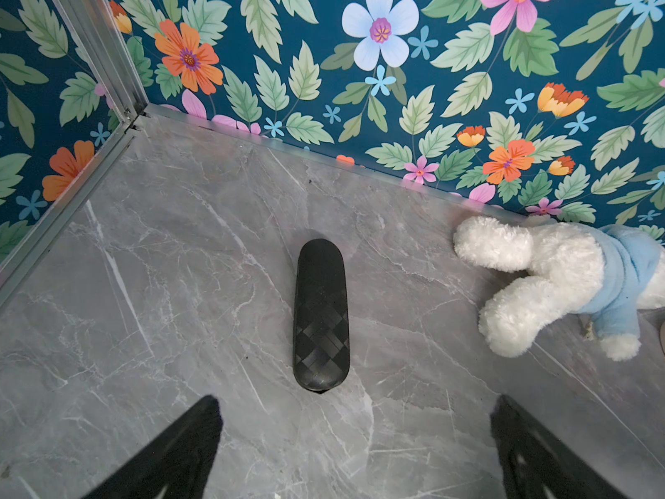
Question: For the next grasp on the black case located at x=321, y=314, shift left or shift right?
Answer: left

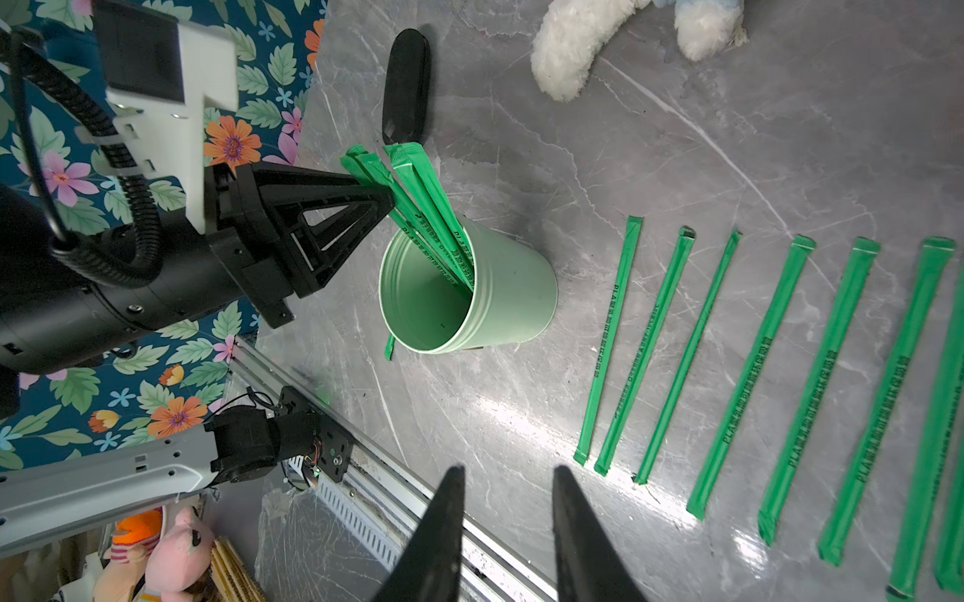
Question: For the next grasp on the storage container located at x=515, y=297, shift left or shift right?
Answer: right

